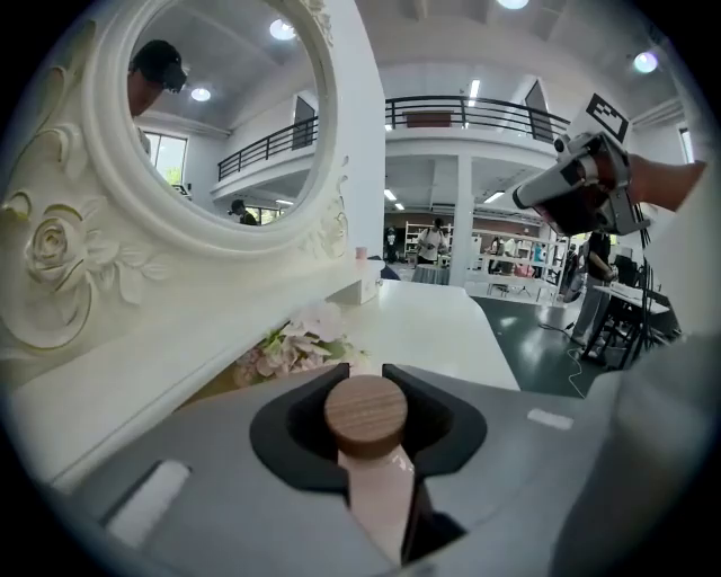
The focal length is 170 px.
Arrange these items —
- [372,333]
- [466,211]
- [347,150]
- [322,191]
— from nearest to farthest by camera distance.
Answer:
1. [372,333]
2. [322,191]
3. [347,150]
4. [466,211]

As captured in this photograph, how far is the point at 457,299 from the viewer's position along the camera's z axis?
508 mm

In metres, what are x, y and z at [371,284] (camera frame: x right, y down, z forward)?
(0.024, -0.006, 0.452)

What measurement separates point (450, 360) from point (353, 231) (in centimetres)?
49.0

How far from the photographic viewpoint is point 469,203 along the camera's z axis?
2.20m

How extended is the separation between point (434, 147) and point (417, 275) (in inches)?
85.94

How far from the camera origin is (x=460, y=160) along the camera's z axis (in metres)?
2.06

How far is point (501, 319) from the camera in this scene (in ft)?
6.18

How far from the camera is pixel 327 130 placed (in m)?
0.36

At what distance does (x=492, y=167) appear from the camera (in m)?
2.21

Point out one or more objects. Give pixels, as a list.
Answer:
- small container (366, 415)

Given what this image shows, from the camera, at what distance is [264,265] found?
25.8 centimetres

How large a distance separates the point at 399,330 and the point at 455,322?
0.15m

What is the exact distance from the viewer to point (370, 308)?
40.8 cm

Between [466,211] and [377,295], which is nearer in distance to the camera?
[377,295]

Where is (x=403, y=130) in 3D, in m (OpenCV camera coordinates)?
(0.677, -2.560, 2.155)

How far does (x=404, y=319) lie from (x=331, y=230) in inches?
11.51

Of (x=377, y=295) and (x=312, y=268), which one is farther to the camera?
(x=377, y=295)
